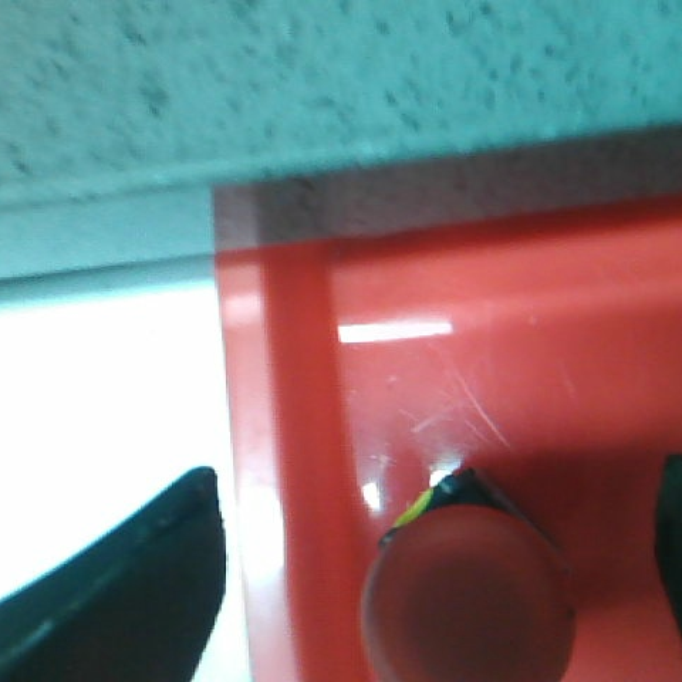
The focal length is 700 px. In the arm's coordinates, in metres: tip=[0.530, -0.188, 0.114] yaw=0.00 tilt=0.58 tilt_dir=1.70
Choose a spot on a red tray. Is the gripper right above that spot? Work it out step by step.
Red tray: at (553, 351)
Spot straight below the gripper: (459, 513)
Error right in the picture ≈ 0.023 m
Error up in the picture ≈ 0.041 m
Picture right, in the arm's axes = (cos(yaw), sin(yaw)) = (cos(0.00), sin(0.00)) = (1.000, 0.000)
Picture up, in the arm's axes = (-sin(yaw), cos(yaw)) = (0.000, 1.000)
Move = error right × picture right + error up × picture up = 0.023 × (1.000, 0.000) + 0.041 × (0.000, 1.000) = (0.023, 0.041) m
Goal = tip + move = (0.530, -0.188) + (0.023, 0.041) = (0.553, -0.147) m
Length of the move = √(0.023² + 0.041²) = 0.047 m
Lined up (within 0.02 m)? 0.047 ≥ 0.02, so no
